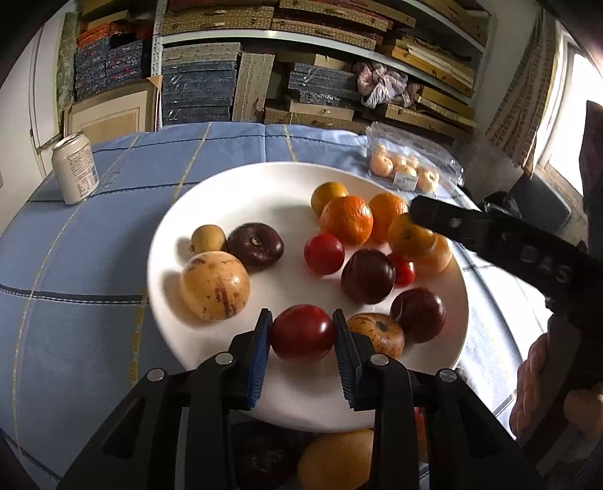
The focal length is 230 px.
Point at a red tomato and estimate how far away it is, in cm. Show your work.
Position in the image: (301, 333)
Endpoints: (300, 361), (303, 303)
Size in the image = sqrt((303 - 300)^2 + (361 - 303)^2) = 58 px
True size ≈ 2.8 cm
Depth = focal length * true size / size in the image = 230 * 2.8 / 58 = 11.1 cm
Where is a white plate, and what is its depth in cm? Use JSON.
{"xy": [263, 196], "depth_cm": 23.2}
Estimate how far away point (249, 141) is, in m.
0.361
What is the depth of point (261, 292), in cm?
16.3
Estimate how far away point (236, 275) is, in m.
0.129
